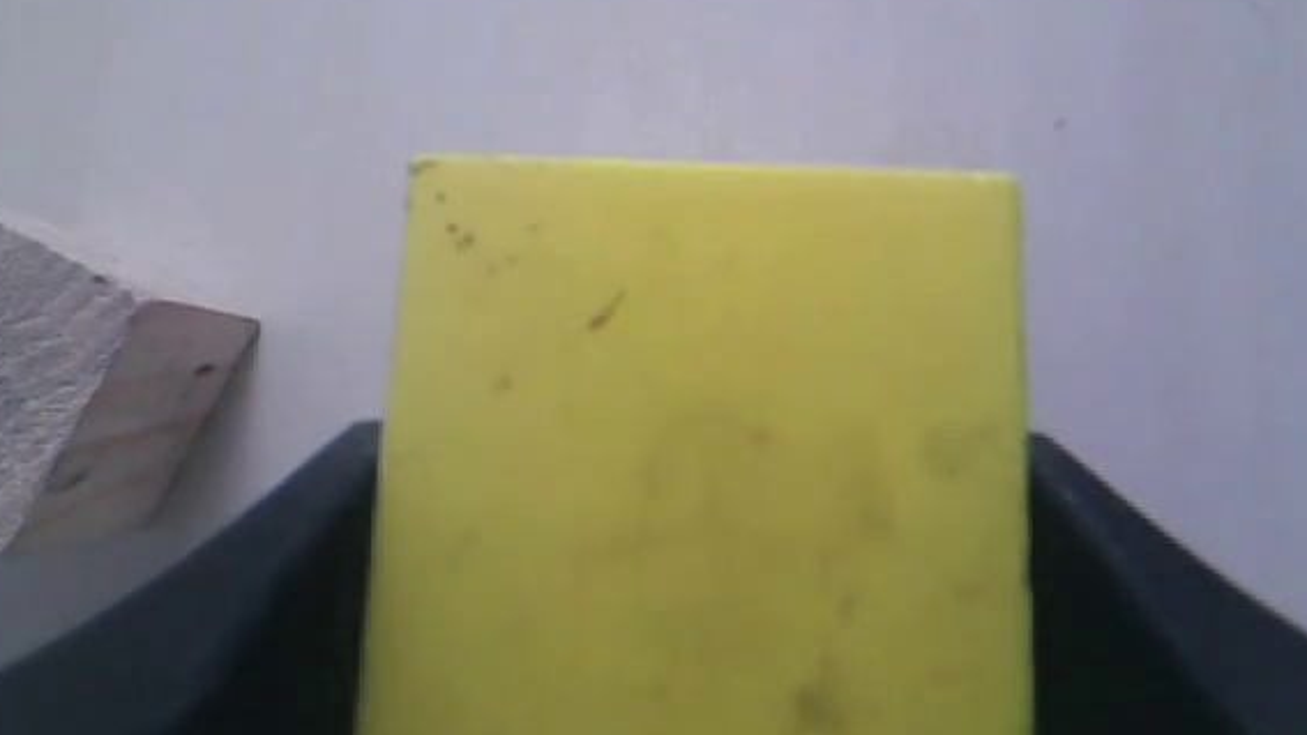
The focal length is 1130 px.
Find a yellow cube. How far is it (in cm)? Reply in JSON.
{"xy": [699, 519], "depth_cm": 9.7}
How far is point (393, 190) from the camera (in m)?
0.253
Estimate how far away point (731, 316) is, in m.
0.099
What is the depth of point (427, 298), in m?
0.100
